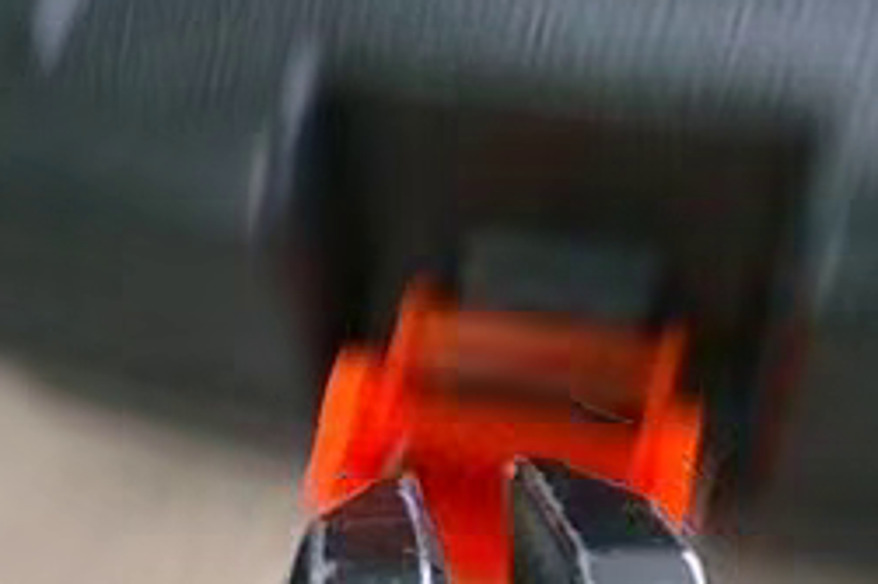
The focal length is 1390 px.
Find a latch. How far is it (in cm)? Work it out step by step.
Position in the image: (505, 414)
Edges: (320, 415), (703, 483)
Span in the image = √((703 - 320)² + (483 - 415)²) = 389 px
Actual span ≈ 3.2 cm
Distance from the camera = focal length · actual span / span in the image = 1390 · 3.2 / 389 = 11.4 cm
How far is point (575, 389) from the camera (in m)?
0.110
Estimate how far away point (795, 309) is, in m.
0.099
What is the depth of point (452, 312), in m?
0.111
